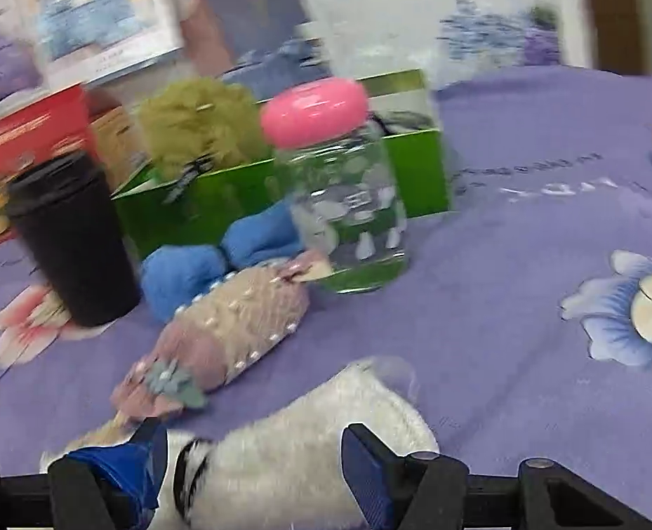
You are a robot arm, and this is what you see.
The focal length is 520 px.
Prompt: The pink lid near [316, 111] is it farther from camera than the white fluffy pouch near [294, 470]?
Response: yes

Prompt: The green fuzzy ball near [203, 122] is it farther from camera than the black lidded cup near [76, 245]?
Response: yes

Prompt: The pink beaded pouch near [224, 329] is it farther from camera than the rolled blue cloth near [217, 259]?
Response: no

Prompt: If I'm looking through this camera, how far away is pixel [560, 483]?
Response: Maybe 0.082 metres.

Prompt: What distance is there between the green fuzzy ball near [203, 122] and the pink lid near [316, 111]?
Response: It's about 0.180 metres.

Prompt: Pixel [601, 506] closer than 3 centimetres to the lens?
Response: no

